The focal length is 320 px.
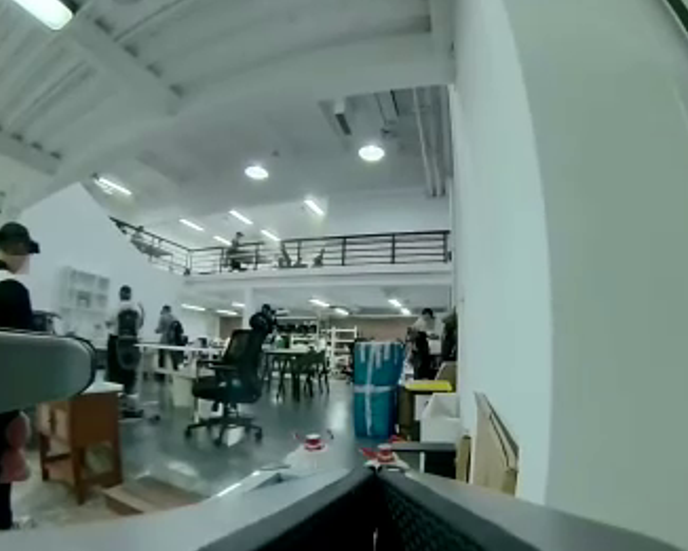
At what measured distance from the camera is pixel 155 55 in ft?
6.004

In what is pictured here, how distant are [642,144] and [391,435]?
2.968m

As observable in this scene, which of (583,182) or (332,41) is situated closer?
(583,182)

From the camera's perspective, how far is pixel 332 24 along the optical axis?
169.5 cm

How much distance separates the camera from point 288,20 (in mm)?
1664

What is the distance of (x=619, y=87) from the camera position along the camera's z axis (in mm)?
215

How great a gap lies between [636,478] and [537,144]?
279 millimetres

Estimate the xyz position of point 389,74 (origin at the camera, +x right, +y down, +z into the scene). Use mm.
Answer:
(252, -1227, 1763)

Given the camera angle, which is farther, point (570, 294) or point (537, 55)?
point (537, 55)

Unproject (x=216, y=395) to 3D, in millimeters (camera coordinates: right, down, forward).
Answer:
(-1166, 1060, 2660)

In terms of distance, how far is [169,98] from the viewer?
216.7 cm

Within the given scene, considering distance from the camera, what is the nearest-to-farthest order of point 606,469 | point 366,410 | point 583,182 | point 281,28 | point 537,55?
1. point 606,469
2. point 583,182
3. point 537,55
4. point 281,28
5. point 366,410

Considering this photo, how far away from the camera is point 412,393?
2.498 metres

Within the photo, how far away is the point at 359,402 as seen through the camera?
2.839 meters

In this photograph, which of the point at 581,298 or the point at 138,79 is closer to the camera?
the point at 581,298

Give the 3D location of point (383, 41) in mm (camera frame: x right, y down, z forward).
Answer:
(214, -1492, 1773)

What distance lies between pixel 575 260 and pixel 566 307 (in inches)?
1.45

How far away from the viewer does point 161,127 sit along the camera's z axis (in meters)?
2.341

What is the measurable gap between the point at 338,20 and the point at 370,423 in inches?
122.45

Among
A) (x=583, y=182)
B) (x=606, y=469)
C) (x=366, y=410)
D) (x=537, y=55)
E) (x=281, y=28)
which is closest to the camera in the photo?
(x=606, y=469)

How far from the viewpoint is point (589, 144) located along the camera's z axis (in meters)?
0.215

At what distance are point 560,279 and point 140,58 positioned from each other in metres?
2.724

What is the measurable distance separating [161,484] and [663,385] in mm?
2470
